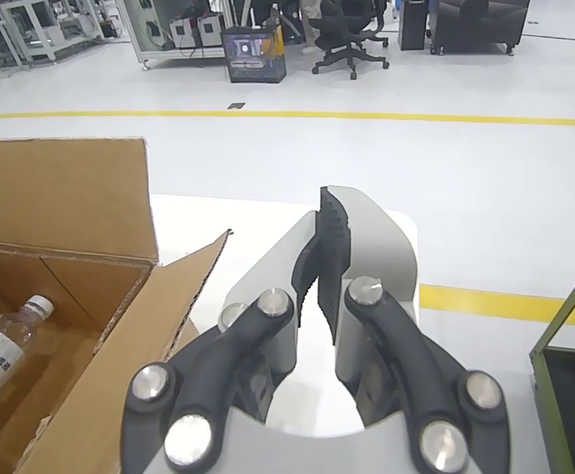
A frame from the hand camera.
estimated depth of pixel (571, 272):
110.2 cm.
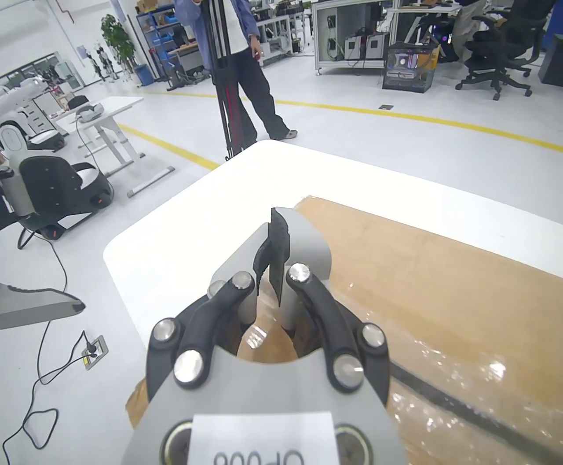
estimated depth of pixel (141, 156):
232.3 cm.
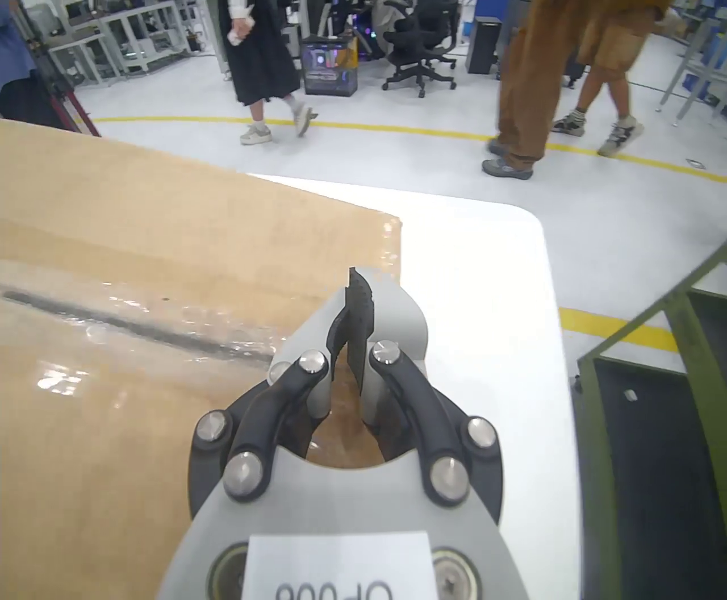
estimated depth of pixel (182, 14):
351.7 cm.
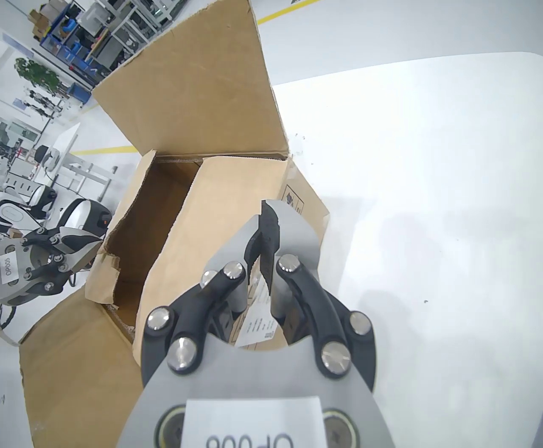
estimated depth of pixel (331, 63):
121.4 cm.
